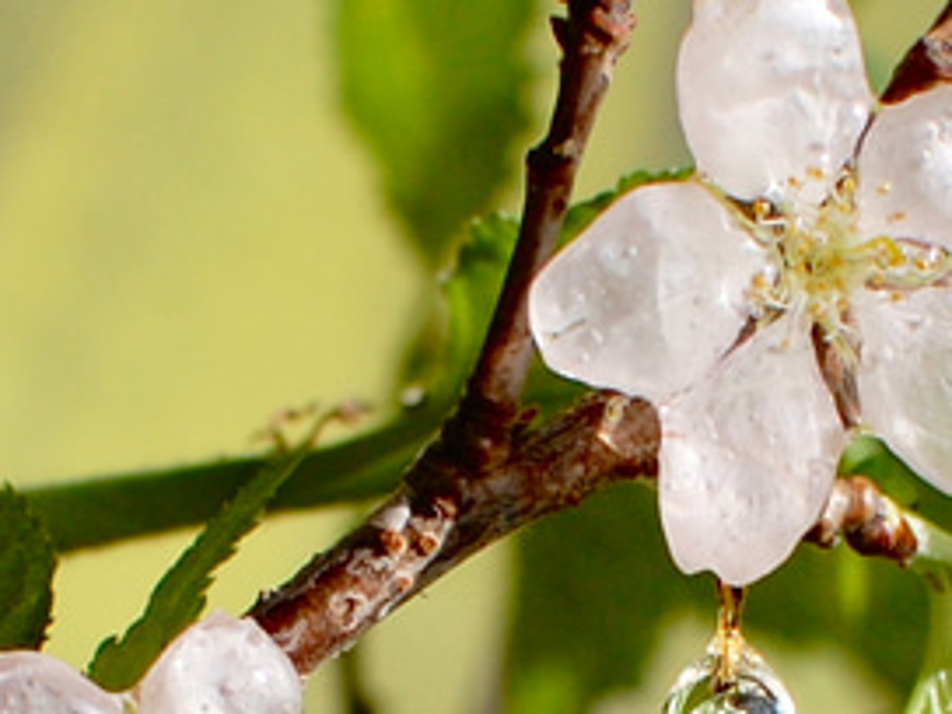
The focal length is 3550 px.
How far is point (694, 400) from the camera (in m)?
0.14
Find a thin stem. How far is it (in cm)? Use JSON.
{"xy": [554, 159], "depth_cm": 13.8}
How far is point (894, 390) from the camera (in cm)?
14.0
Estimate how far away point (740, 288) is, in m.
0.14
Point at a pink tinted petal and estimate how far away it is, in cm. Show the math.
Pixel: (747, 456)
Opposite edges: (708, 568), (796, 316)
Size in pixels = √((796 - 708)² + (568 - 316)²) = 267 px
Physical size ≈ 1.0 cm
Depth = focal length × physical size / size in pixels = 3550 × 1.0 / 267 = 13.3 cm
